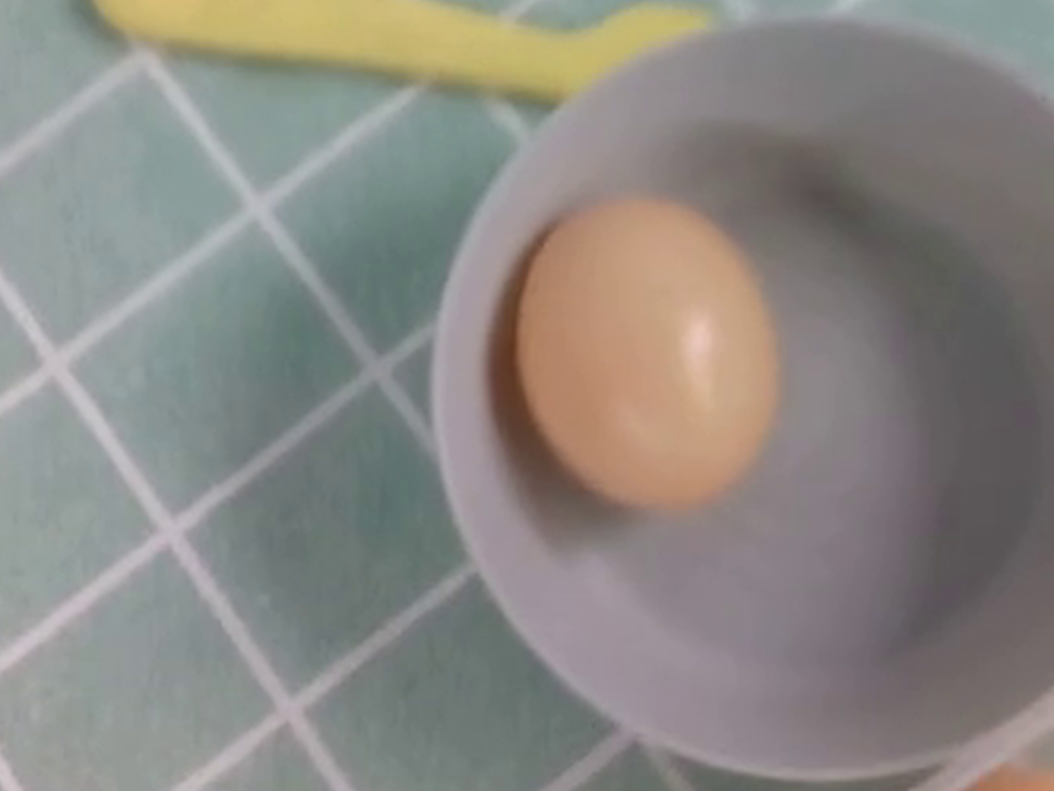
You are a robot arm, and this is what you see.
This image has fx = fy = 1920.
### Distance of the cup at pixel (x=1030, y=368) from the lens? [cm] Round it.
Roughly 35 cm from the viewpoint.

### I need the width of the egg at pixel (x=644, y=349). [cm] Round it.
It's about 5 cm across.

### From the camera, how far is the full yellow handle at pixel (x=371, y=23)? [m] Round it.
Depth: 0.40 m.

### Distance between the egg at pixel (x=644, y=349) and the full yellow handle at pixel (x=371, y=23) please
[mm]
Roughly 104 mm.

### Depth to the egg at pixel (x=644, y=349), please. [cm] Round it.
33 cm.

